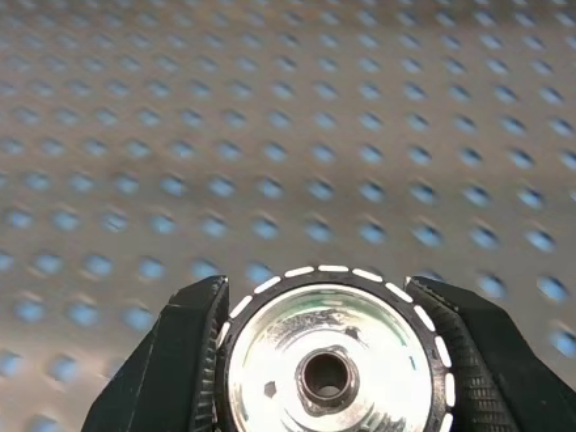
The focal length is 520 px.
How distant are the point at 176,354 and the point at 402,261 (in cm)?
9.6

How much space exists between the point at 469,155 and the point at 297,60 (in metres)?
0.079

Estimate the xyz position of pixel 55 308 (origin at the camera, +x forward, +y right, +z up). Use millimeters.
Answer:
(146, -68, -27)

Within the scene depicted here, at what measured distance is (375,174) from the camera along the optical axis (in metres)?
0.175

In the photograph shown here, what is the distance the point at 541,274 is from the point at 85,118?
165 mm

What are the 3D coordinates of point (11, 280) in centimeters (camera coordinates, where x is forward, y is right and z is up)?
(15.1, -8.4, -2.0)

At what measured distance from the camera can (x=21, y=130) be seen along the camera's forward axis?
19.2cm

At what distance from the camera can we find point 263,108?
0.196m

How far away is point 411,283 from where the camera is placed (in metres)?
0.100

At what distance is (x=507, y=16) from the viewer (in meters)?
0.228

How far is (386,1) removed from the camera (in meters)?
0.236

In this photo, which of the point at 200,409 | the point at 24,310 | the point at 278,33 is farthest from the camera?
the point at 278,33

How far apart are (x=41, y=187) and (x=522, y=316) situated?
0.514ft

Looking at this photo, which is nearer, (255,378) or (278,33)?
(255,378)

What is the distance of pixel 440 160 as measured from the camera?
0.585ft

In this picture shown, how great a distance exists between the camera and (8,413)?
127 millimetres

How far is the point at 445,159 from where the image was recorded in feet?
0.586

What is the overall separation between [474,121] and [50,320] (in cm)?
15.6

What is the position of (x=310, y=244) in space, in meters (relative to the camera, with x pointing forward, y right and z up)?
(0.159, 0.007, -0.009)

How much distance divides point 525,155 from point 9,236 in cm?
17.3

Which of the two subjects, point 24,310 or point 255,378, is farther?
point 24,310

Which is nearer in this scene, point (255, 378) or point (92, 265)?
point (255, 378)

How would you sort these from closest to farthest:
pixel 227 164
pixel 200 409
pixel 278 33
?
1. pixel 200 409
2. pixel 227 164
3. pixel 278 33
